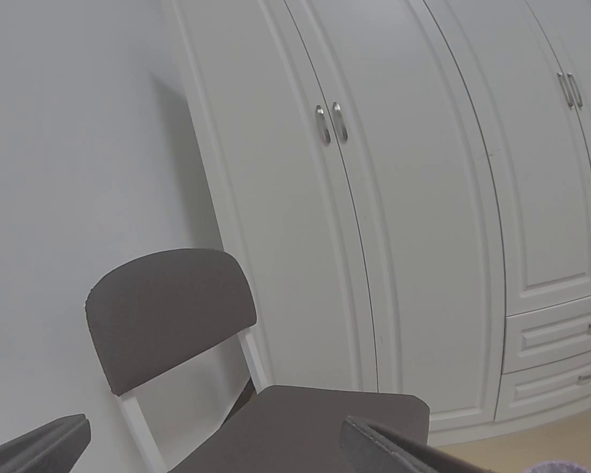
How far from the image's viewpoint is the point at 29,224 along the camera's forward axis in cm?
39.9

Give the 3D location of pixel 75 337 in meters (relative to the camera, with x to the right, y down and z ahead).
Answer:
(-0.462, 0.206, 0.439)

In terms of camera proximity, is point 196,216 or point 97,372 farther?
point 196,216

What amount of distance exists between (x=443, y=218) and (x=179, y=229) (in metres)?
0.858

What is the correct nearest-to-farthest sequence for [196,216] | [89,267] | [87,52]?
[89,267] → [87,52] → [196,216]

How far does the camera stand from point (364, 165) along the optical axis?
76.5cm

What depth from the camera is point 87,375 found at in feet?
1.429

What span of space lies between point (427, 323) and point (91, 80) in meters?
1.233

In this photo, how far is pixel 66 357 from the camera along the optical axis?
1.310 ft

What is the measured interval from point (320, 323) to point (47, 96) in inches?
38.51

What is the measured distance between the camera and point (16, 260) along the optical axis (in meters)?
0.351

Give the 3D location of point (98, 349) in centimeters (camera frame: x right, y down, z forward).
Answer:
(-27.9, 16.0, 30.9)

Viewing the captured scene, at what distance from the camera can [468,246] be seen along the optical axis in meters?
0.738

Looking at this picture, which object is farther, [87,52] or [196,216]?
[196,216]

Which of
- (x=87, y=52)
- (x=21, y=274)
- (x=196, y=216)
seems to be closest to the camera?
(x=21, y=274)

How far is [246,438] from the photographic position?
41.5 centimetres

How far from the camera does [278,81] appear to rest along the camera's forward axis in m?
0.781

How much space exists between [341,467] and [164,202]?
0.927m

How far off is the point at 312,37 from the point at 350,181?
440 millimetres

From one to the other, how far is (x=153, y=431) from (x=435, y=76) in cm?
125.2

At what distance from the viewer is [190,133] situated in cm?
124.9

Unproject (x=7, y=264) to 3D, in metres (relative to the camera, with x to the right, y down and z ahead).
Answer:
(-0.518, 0.029, 0.331)

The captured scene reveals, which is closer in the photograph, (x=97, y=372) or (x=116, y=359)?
(x=116, y=359)
